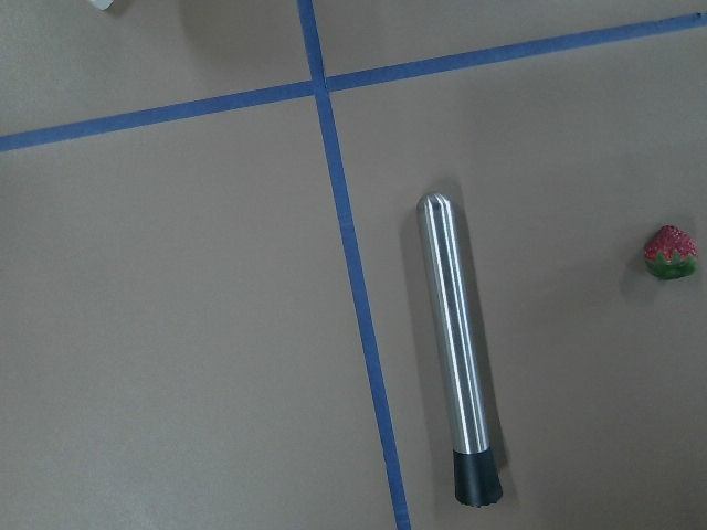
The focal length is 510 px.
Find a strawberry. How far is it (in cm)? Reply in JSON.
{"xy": [671, 251], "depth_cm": 33.6}
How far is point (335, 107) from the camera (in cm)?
34.3
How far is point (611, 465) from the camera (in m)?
0.368
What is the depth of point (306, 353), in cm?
35.3
